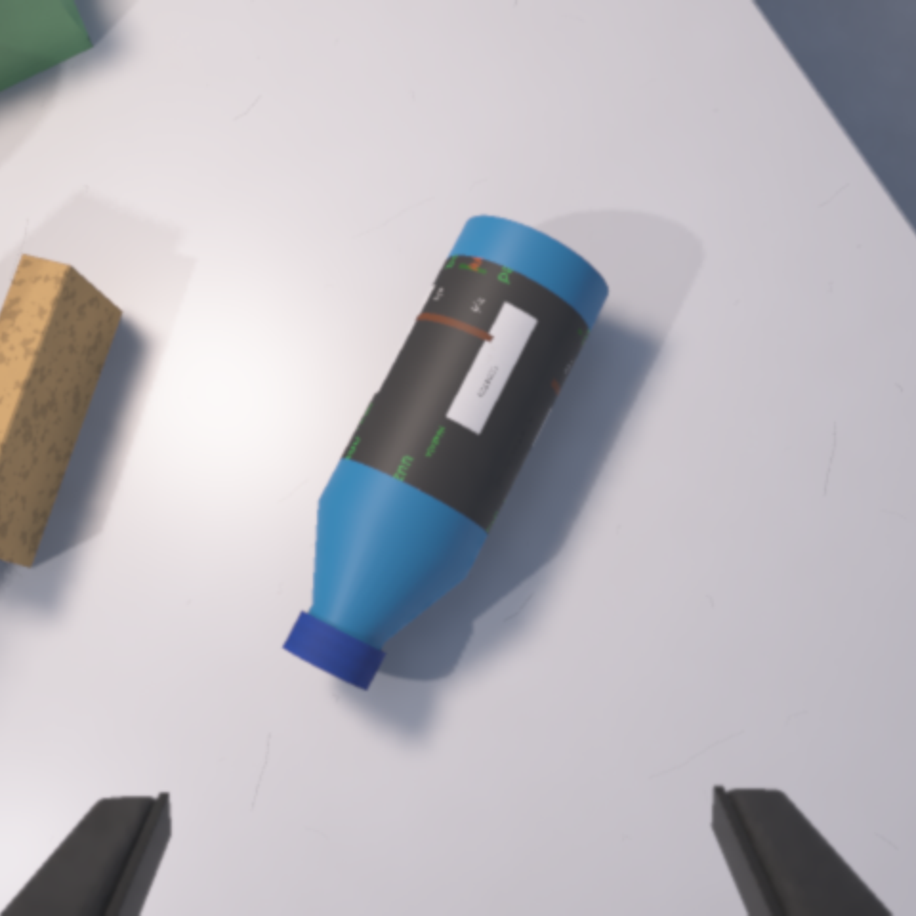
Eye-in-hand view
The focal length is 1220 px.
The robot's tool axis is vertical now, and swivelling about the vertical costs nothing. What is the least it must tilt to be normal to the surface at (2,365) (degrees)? 0°.
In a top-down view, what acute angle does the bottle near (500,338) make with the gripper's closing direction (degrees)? 62°.
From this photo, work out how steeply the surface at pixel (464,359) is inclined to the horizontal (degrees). 1°.
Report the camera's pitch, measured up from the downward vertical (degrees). 15°.
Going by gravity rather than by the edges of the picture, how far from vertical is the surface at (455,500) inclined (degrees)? 50°.
